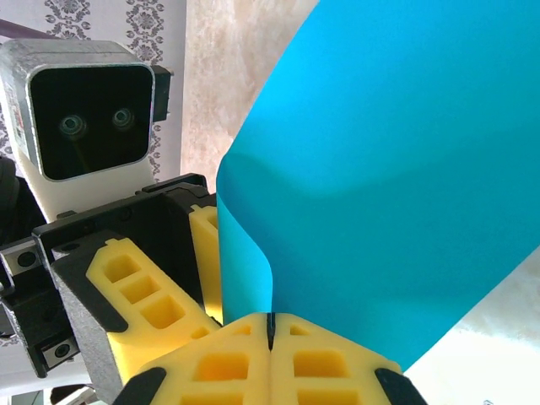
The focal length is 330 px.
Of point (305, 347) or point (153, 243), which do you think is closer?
point (305, 347)

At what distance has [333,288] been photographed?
132mm

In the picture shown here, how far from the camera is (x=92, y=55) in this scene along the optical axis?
0.372ft

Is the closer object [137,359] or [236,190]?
[137,359]

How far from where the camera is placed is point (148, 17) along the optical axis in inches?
25.87

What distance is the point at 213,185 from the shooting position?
1.721 ft

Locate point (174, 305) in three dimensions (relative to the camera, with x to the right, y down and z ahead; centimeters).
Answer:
(-3.1, 3.2, 10.6)

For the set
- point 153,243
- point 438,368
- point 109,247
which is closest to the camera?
point 109,247

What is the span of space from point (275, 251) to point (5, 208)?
14.4 centimetres

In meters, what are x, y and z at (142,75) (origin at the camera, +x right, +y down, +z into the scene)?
(-0.048, -0.048, 0.122)

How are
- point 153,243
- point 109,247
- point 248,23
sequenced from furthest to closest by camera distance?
point 248,23 → point 153,243 → point 109,247

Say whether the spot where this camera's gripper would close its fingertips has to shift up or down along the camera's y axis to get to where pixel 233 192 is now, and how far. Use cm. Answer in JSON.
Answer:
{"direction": "up", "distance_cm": 4.1}

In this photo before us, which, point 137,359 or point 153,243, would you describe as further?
point 153,243

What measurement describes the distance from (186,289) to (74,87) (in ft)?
0.34

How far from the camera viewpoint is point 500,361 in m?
0.15

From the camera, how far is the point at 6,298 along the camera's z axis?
4.91 inches

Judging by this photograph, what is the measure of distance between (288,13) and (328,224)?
0.26 metres

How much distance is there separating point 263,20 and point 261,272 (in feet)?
1.08

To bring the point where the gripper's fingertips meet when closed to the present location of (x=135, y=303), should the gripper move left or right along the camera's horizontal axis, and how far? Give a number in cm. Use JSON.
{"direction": "left", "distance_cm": 4.2}

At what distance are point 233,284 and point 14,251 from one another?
0.271 feet

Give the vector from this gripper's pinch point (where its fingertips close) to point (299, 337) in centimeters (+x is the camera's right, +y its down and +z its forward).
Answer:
(0.6, -0.5, -1.8)

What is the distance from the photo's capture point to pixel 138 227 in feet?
0.48

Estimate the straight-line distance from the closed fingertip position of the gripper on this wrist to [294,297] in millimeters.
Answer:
35

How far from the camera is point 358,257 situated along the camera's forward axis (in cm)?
13.4

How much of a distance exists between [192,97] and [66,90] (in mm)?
538

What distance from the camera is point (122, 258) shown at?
0.380 feet

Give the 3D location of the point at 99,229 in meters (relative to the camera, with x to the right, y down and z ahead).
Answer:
(-0.069, 0.010, 0.133)
